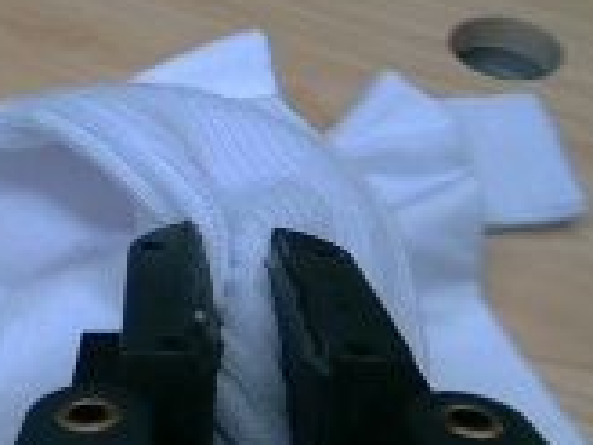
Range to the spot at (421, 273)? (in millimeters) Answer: About 254 mm
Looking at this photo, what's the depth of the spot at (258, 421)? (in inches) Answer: About 3.5 in
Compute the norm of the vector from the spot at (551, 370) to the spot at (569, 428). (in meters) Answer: About 0.022 m
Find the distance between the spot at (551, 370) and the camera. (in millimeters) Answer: About 255 mm
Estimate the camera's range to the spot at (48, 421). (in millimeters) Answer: About 66 mm
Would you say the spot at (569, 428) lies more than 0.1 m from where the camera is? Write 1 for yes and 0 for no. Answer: 1
